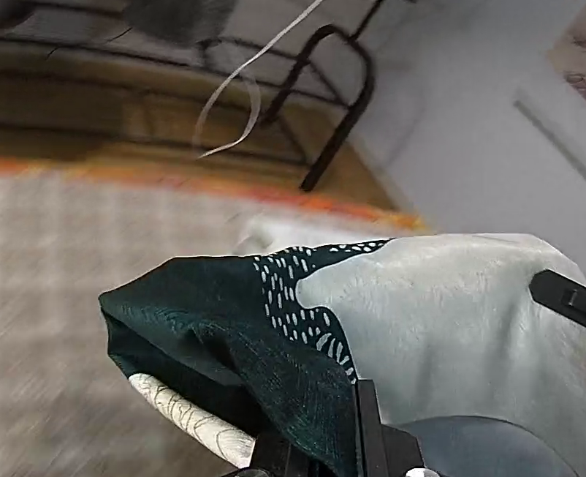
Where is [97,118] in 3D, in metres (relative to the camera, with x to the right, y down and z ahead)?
(-0.451, -0.280, 0.944)

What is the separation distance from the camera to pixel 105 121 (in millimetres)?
949

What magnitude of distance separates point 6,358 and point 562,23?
1.208m

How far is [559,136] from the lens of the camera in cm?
90.4

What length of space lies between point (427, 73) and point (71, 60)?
1.014 m

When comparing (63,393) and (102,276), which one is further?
(102,276)

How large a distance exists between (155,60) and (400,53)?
84.6 centimetres

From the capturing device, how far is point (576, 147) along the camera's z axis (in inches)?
34.10

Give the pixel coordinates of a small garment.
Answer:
(405, 328)

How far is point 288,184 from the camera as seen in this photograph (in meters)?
1.125

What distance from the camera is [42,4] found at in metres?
0.717

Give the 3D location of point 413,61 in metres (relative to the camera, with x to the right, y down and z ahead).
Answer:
(0.363, -0.558, 1.297)

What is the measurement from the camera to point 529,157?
0.975 m

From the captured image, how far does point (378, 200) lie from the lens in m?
1.315

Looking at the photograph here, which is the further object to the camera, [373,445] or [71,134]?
[71,134]

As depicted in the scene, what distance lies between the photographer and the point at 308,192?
3.748ft

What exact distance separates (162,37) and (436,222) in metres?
0.889

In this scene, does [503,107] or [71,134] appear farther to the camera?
[503,107]
